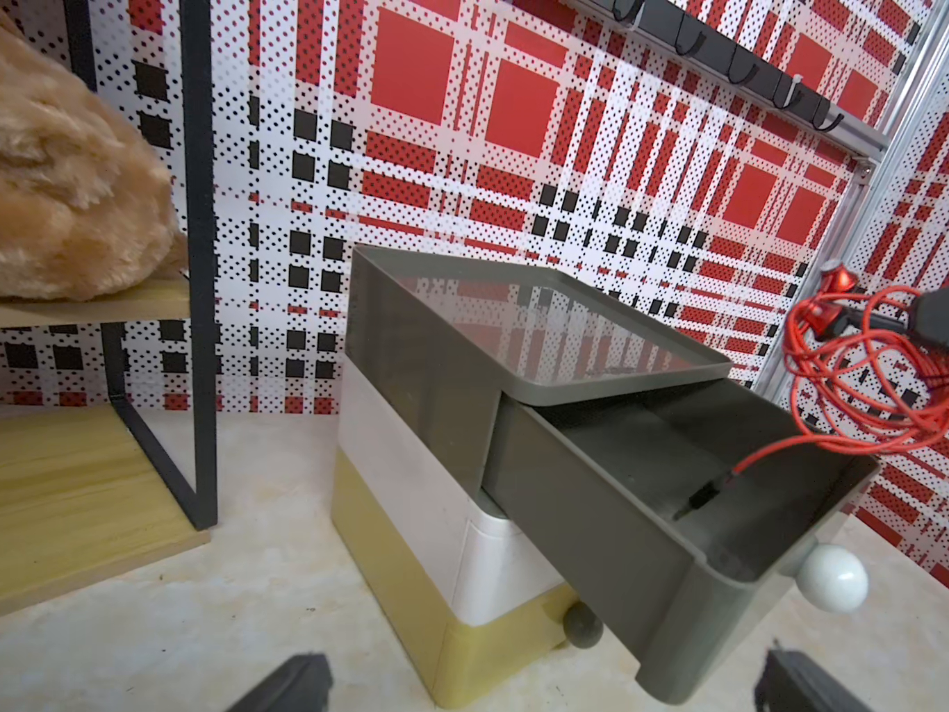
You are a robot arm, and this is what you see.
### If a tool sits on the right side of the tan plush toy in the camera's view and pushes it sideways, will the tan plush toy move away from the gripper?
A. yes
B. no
A

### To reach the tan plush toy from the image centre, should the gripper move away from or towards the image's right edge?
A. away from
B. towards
A

